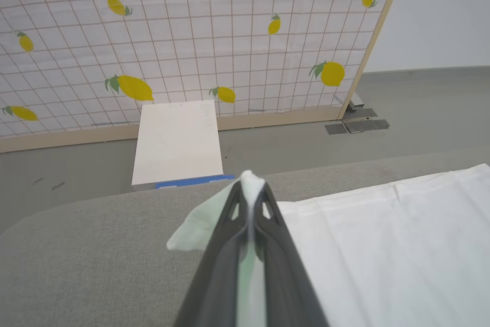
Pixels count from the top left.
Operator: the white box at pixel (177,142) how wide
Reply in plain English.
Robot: Around 224 mm across.
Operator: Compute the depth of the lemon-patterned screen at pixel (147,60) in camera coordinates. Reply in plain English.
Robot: Its depth is about 637 mm.
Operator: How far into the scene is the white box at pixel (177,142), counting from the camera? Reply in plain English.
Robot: About 673 mm from the camera.
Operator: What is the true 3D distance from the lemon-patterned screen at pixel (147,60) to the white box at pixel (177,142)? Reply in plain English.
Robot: About 226 mm apart.
